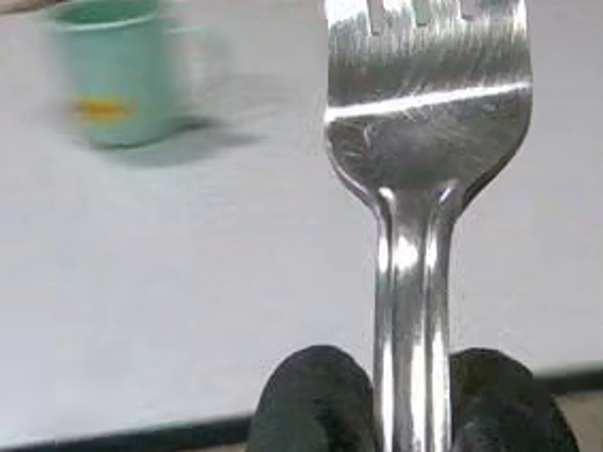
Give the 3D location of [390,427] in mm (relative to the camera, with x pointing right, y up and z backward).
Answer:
(9, -20, -84)

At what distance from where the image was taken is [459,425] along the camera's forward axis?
0.079 metres

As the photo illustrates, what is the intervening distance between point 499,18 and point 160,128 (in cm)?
45.7

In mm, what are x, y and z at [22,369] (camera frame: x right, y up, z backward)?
(-115, -59, -355)

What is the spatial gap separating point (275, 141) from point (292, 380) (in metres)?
0.469

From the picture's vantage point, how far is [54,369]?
0.355 meters

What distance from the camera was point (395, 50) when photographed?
11.9 centimetres

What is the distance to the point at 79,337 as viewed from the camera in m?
0.375

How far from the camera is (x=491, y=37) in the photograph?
11.6 centimetres

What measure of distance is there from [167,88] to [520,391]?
0.491m

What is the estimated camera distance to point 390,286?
0.324 feet

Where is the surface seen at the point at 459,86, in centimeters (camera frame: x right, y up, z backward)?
(2.1, 1.8, -11.4)

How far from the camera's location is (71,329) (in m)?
0.381

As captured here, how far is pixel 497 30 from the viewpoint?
4.57 inches

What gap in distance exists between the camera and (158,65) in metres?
0.541

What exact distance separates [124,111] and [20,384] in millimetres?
231
